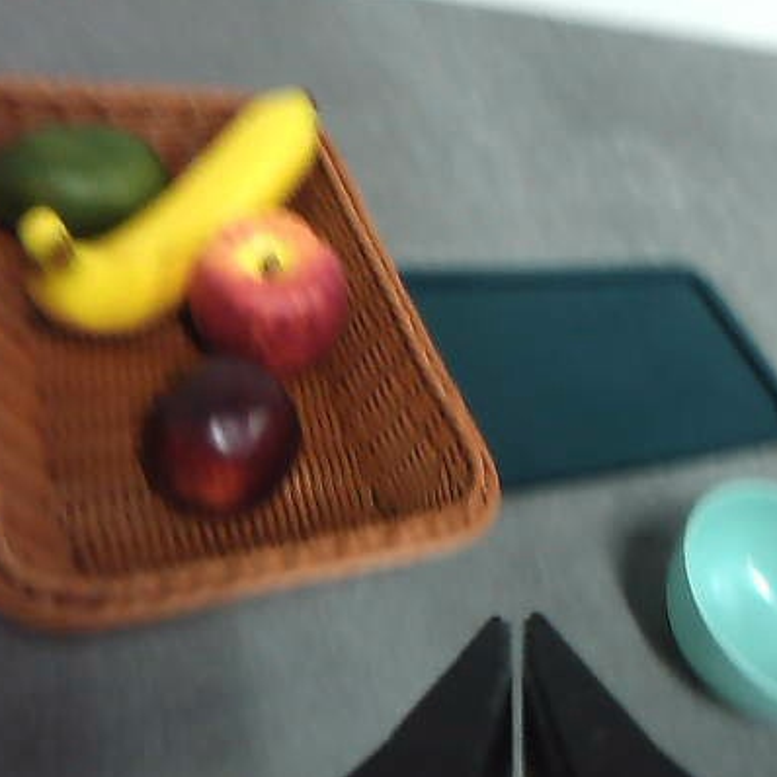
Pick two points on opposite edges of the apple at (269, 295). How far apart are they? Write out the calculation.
Actual size: about 6.8 cm
Endpoints: (213, 239), (325, 350)
Size in pixels = sqrt((325 - 213)^2 + (350 - 239)^2) = 158 px
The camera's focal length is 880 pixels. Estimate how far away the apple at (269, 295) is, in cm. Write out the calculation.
Depth = focal length * actual size / size in pixels = 880 * 6.8 / 158 = 37.9 cm
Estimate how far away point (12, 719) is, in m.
0.314
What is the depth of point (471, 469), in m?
0.380
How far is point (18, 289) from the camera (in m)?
0.407
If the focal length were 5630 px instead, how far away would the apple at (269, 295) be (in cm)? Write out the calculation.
Depth = focal length * actual size / size in pixels = 5630 * 6.8 / 158 = 242.3 cm
